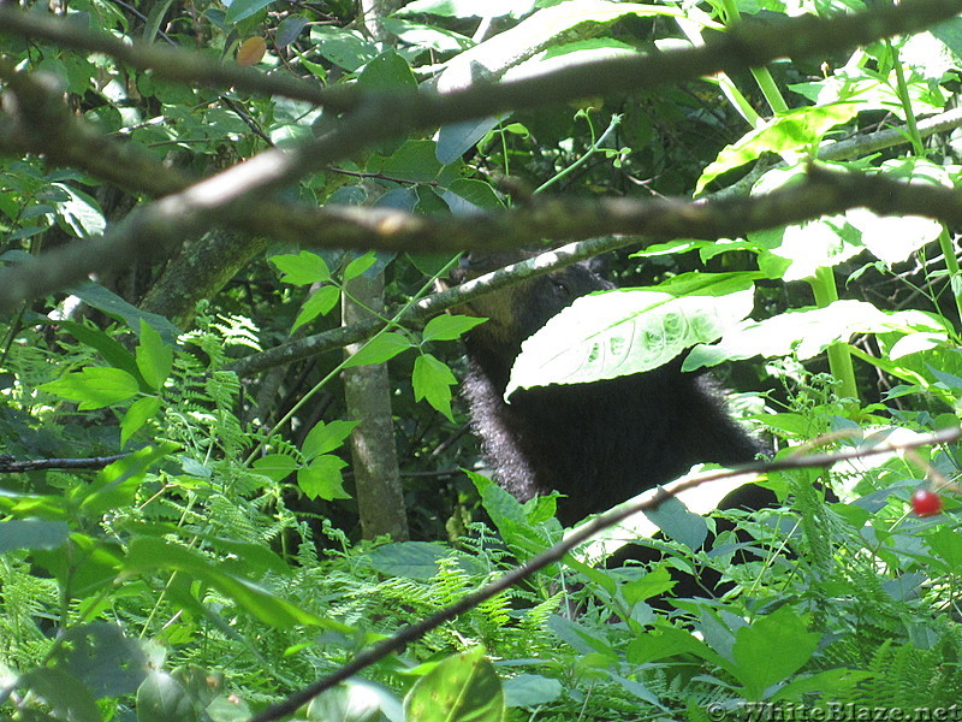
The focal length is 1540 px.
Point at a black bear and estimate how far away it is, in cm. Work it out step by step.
Location: (587, 415)
Edge pixels: (467, 336), (760, 507)
Span in the image = √((760 - 467)² + (507 - 336)²) = 339 px
Actual span ≈ 72.3 cm
Depth = focal length · actual span / span in the image = 1540 · 72.3 / 339 = 328.4 cm
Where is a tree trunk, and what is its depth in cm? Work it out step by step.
Location: (373, 425)
Edge pixels: (358, 278), (382, 533)
Span in the image = √((382 - 358)² + (533 - 278)²) = 256 px
Actual span ≈ 55.0 cm
Depth = focal length · actual span / span in the image = 1540 · 55.0 / 256 = 330.9 cm
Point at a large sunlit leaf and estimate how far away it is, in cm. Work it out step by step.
Location: (805, 332)
Edge pixels: (689, 354), (934, 323)
Span in the image = √((934 - 689)² + (354 - 323)²) = 247 px
Actual span ≈ 32.8 cm
Depth = focal length · actual span / span in the image = 1540 · 32.8 / 247 = 204.5 cm
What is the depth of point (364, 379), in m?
3.303
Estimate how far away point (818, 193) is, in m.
1.333
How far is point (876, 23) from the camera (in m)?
1.332
